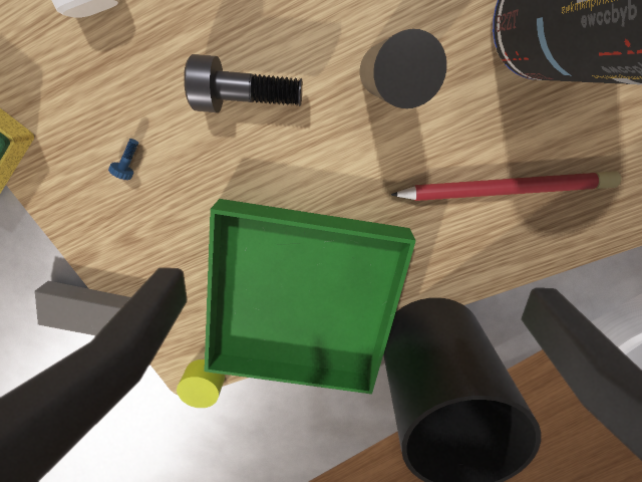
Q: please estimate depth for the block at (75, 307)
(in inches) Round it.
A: About 11 in
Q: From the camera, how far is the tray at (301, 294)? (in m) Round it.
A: About 0.29 m
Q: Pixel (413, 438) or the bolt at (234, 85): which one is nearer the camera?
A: The bolt at (234, 85)
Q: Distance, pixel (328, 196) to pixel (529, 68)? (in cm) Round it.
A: About 13 cm
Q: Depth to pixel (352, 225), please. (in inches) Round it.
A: About 10 in
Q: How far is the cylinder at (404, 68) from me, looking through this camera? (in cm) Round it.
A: About 15 cm
